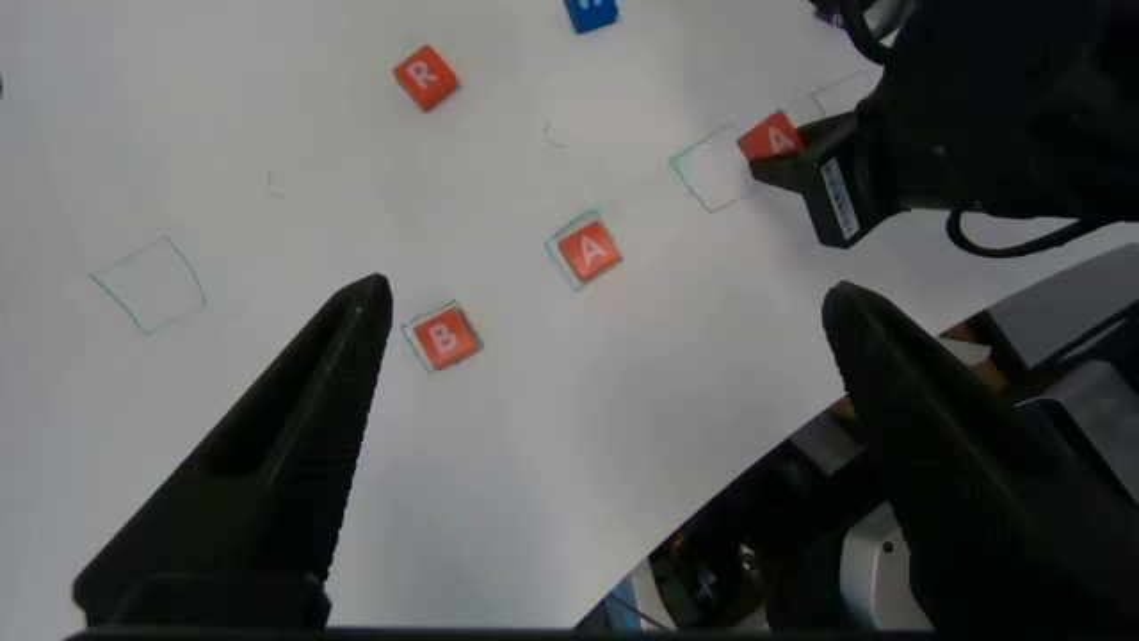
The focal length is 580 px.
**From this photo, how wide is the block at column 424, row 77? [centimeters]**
3.1

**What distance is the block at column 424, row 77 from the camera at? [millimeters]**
373

